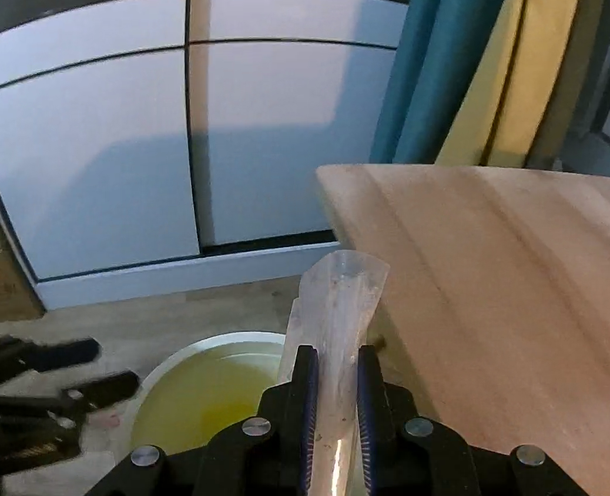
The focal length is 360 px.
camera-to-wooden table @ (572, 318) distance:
7 in
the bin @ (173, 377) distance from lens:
11 in
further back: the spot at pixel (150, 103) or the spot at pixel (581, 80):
The spot at pixel (150, 103)
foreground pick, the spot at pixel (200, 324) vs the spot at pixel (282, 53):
The spot at pixel (282, 53)
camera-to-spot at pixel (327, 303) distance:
5 in
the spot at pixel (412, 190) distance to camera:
10 in
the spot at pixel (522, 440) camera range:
5 in
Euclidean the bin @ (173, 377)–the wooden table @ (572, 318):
12 in
